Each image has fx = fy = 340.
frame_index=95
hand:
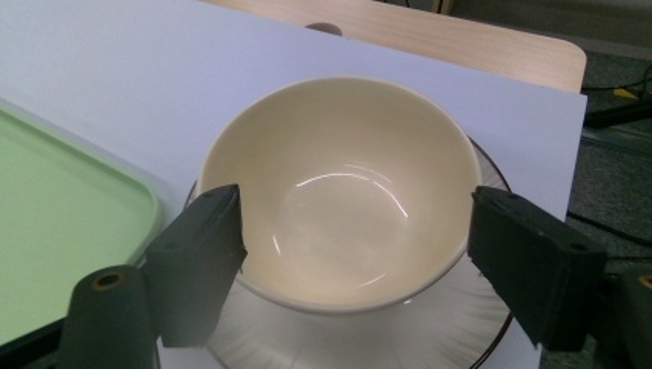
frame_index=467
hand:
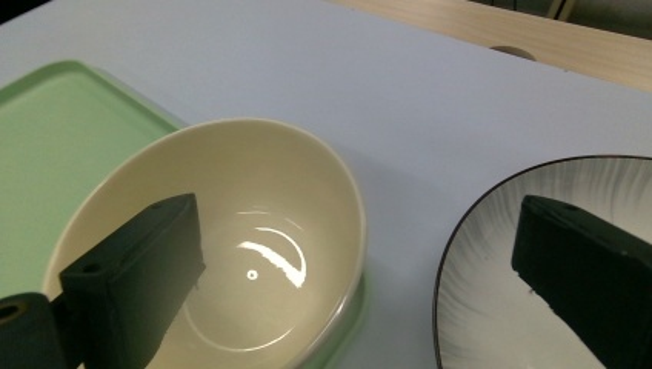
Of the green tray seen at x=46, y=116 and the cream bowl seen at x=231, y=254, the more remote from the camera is the green tray.
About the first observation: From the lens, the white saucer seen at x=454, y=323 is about 166 mm away.
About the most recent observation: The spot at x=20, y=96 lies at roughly 307 mm from the camera.
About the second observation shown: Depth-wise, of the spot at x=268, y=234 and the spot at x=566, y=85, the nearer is the spot at x=268, y=234.
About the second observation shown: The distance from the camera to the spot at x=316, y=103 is 259 mm.
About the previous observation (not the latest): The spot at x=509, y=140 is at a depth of 239 mm.
